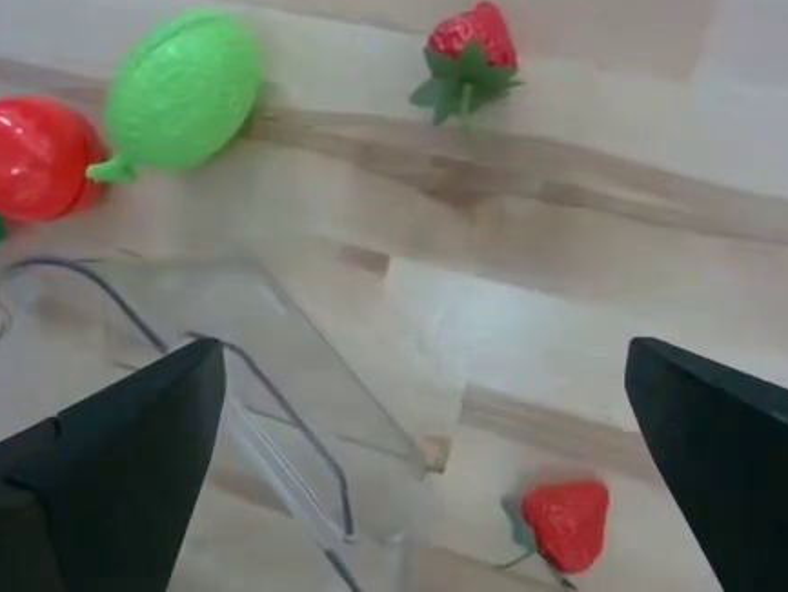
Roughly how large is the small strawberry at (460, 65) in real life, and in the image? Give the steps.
Actual size ≈ 3.4 cm
Opposite edges: (421, 86), (510, 41)
Size in the image = √((510 - 421)² + (86 - 41)²) = 100 px
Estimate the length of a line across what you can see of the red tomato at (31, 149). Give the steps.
Actual size ≈ 5.2 cm
Opposite edges: (31, 97), (31, 221)
Size in the image = 221 - 97 = 124 px
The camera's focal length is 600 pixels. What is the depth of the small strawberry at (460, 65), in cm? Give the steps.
Distance = focal length × actual size / size in the image = 600 × 3.4 / 100 = 20.4 cm
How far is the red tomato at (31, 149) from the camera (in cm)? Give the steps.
Distance = focal length × actual size / size in the image = 600 × 5.2 / 124 = 25.2 cm
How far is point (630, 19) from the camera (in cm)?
21.6
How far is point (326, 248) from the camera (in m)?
0.255
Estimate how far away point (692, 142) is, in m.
0.216
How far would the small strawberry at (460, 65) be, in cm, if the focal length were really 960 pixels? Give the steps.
Distance = focal length × actual size / size in the image = 960 × 3.4 / 100 = 32.6 cm
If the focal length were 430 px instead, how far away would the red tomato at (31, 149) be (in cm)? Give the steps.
Distance = focal length × actual size / size in the image = 430 × 5.2 / 124 = 18.0 cm
